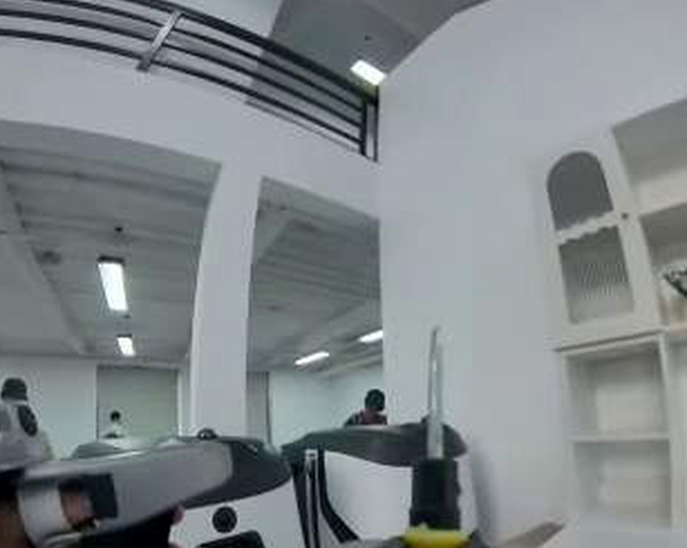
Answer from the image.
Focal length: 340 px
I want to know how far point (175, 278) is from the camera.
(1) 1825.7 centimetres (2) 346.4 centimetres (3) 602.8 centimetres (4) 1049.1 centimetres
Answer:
(2)
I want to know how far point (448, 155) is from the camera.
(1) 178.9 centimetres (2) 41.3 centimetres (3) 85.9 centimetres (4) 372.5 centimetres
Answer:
(1)
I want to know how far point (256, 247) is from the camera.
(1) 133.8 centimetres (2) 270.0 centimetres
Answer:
(2)
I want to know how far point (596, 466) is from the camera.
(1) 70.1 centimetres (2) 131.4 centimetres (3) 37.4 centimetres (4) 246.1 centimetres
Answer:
(1)
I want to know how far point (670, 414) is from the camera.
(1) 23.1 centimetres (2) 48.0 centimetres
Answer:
(2)
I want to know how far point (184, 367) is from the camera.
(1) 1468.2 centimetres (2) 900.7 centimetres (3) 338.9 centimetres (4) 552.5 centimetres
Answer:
(4)
